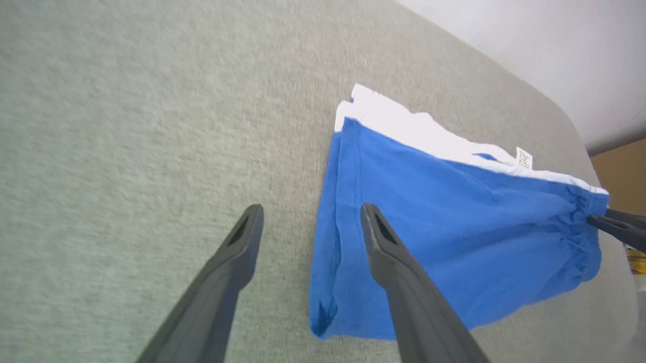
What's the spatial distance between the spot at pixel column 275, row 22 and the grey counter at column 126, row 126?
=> 0.14 metres
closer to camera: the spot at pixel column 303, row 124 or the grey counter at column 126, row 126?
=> The grey counter at column 126, row 126
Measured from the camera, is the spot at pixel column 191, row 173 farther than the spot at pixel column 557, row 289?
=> No
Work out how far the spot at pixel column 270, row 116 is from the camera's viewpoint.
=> 0.17 metres
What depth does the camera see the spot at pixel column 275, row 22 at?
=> 0.21 metres
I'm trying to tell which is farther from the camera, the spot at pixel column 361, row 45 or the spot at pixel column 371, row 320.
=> The spot at pixel column 361, row 45
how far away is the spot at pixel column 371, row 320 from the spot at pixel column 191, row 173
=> 0.14 metres
